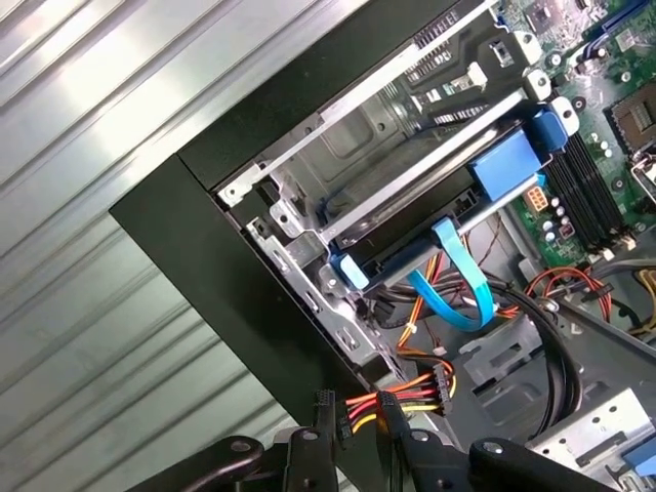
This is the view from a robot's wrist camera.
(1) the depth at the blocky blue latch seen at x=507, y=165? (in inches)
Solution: 7.0
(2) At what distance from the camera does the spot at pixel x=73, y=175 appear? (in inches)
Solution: 12.5
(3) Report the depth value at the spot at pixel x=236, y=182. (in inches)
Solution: 6.4
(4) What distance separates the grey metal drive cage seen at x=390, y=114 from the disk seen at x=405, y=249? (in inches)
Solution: 6.7
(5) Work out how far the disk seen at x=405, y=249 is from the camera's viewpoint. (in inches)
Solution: 7.4
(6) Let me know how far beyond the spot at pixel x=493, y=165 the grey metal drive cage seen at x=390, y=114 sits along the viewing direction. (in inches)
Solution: 5.6
